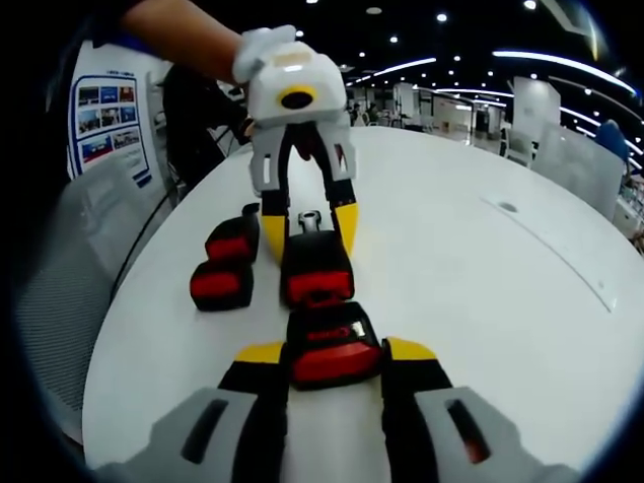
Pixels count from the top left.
Operator: Tell me how far into the scene the point at (378, 243) sits, measured from the camera.
a: 214 millimeters
b: 98 millimeters
Robot: a: 214 millimeters
Operator: Could you check if the point at (479, 385) is closer to the camera than 49 millimeters?
a: Yes
b: No
Robot: b: No
Operator: please estimate depth for the point at (490, 269)
a: 327 millimeters
b: 669 millimeters
c: 160 millimeters
Robot: c: 160 millimeters
Operator: From this vantage point, how far off is the point at (266, 361)?
a: 82 millimeters
b: 163 millimeters
Robot: a: 82 millimeters
Operator: How far is the point at (490, 269) from the point at (266, 361)?
a: 94 millimeters
b: 205 millimeters
Robot: b: 205 millimeters
